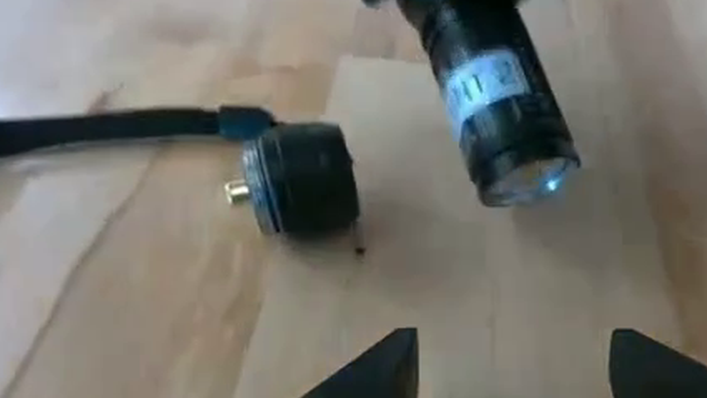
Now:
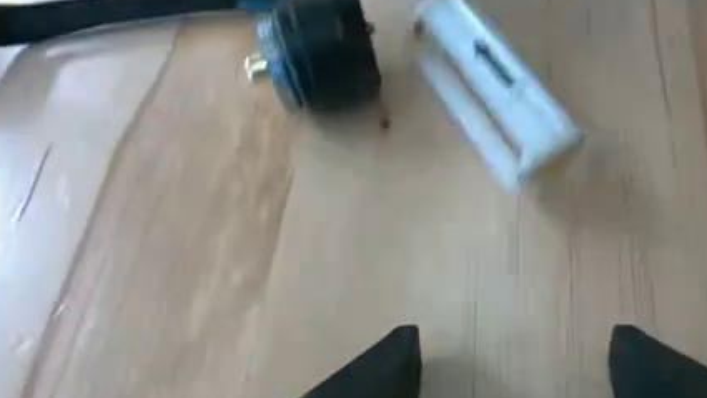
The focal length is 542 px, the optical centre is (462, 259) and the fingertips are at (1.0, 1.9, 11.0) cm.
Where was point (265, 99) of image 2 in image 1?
[241, 225]
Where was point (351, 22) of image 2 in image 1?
[335, 152]
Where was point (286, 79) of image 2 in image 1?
[266, 202]
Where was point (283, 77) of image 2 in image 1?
[263, 201]
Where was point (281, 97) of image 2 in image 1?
[259, 220]
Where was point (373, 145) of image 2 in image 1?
[348, 271]
